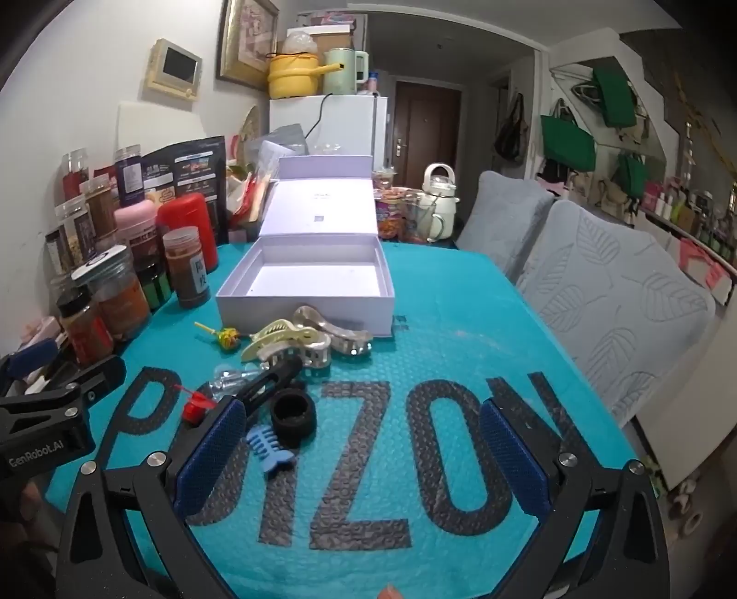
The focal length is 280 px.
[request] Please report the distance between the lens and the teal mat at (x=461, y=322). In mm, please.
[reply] 385mm
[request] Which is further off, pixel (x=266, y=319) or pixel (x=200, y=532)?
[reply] pixel (x=266, y=319)
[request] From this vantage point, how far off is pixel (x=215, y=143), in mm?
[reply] 468mm
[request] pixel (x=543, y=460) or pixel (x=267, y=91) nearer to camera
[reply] pixel (x=543, y=460)
